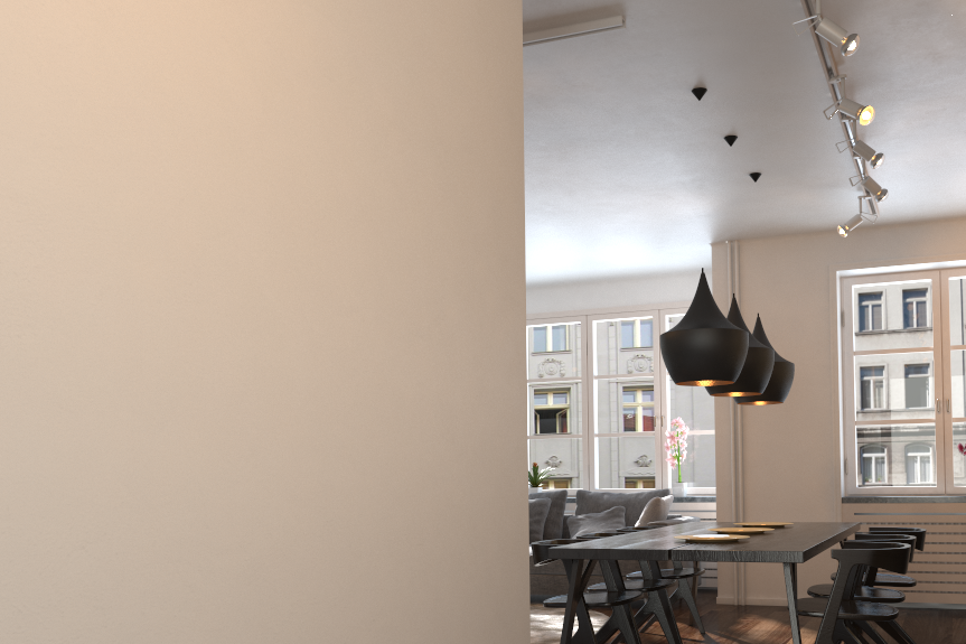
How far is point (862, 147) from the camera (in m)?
4.900
